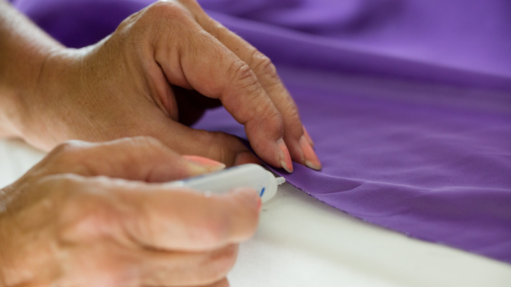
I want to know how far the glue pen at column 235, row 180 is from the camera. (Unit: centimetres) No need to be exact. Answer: Depth: 23 centimetres.
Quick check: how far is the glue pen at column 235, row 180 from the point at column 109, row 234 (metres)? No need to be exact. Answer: Around 0.05 metres.
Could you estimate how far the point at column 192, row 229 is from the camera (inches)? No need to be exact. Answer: The camera is 8 inches from the point at column 192, row 229.
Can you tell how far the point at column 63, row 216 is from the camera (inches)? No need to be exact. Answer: Close to 8 inches.
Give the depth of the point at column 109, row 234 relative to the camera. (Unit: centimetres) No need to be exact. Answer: The depth is 21 centimetres.
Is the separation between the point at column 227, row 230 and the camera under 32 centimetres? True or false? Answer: True.
